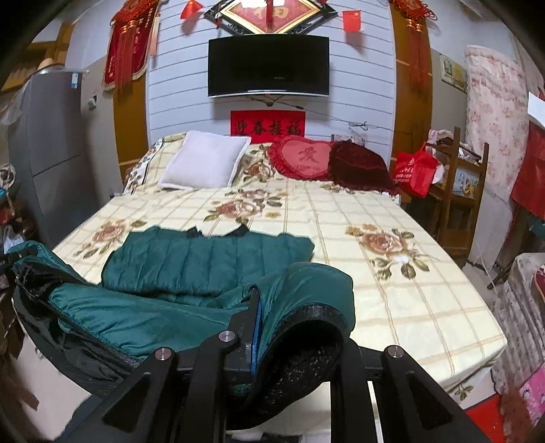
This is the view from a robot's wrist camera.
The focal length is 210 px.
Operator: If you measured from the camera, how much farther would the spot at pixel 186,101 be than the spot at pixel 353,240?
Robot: 18.5in
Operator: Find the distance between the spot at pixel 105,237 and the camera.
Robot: 22.9in
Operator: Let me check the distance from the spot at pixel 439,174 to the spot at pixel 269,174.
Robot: 41.2in
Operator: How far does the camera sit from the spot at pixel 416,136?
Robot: 42.0in
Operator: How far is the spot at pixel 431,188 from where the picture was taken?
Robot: 38.9in
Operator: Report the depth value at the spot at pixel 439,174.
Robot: 36.2in
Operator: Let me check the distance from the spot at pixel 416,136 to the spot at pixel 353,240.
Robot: 45.4in
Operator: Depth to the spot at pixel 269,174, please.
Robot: 46.7in
